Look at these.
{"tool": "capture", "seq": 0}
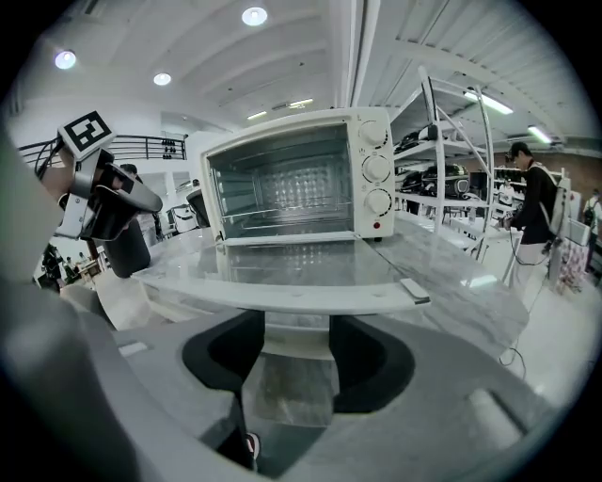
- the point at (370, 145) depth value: 0.207 m
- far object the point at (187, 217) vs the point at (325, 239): The point at (187, 217)
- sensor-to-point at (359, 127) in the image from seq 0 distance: 0.202 m
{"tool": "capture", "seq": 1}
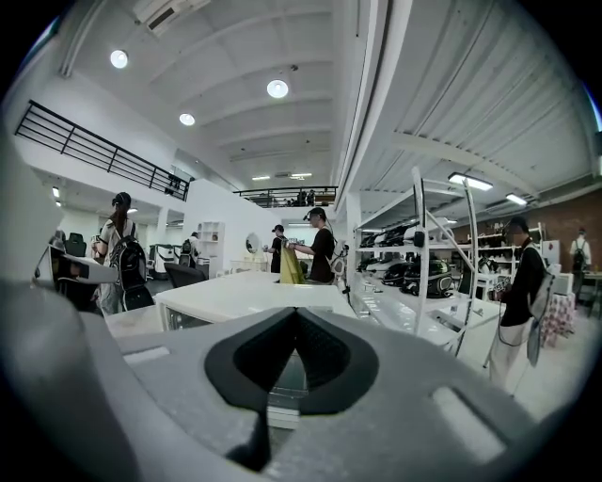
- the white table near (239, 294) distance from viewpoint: 0.305 m
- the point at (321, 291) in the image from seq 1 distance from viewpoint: 0.365 m
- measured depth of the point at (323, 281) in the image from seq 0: 0.195 m
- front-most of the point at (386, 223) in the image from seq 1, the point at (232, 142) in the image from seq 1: The point at (386, 223) in the image from seq 1
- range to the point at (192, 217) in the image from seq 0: 3.835 m
